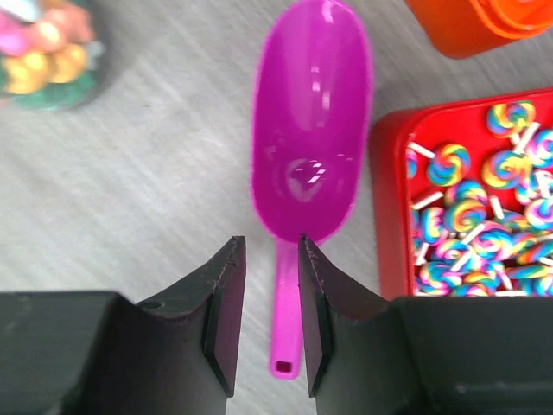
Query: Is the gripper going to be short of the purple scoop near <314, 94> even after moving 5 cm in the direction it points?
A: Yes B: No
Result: A
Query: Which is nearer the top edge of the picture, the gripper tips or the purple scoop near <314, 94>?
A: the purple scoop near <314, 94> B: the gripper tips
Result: A
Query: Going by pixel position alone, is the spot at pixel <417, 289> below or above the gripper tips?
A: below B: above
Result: A
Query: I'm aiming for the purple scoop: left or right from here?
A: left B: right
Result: B
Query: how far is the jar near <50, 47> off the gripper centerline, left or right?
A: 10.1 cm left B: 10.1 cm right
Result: A
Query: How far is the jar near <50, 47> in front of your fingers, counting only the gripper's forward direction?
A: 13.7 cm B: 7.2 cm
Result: B
